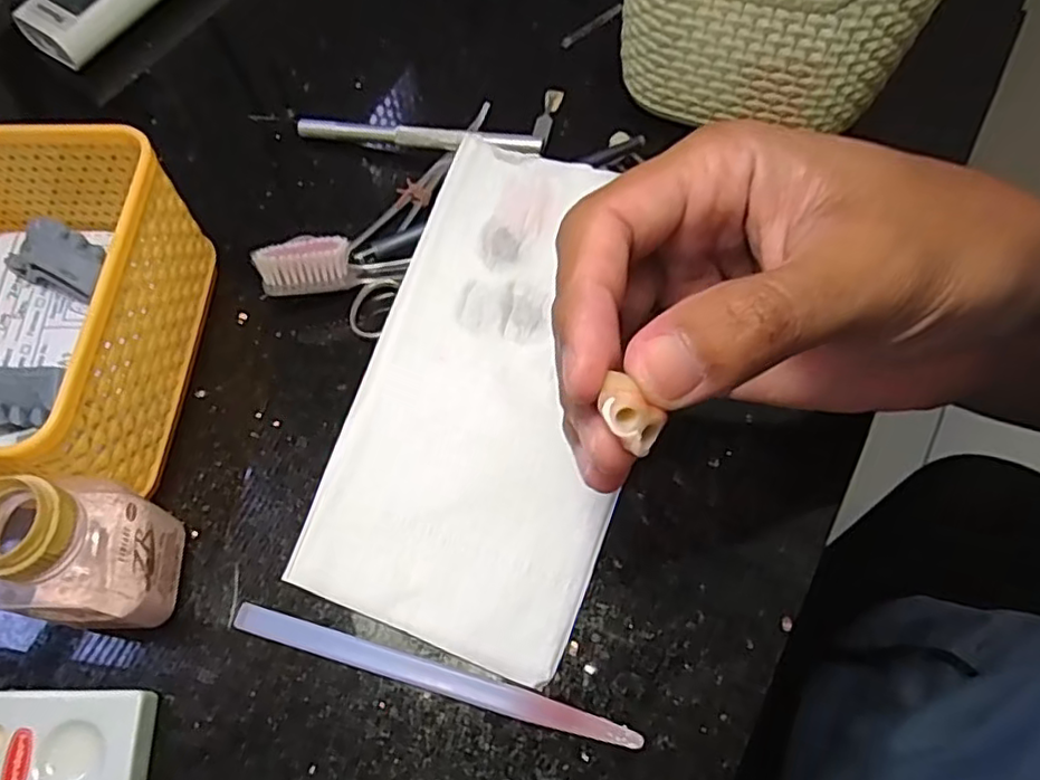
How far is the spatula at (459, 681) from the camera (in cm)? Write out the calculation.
Edges: (235, 617), (643, 743)
Physical size ≈ 14.1 cm
Size in the image = √((643 - 235)² + (743 - 617)²) = 427 px
Focal length ≈ 670 px
Depth = focal length × physical size / size in the image = 670 × 14.1 / 427 = 22.1 cm
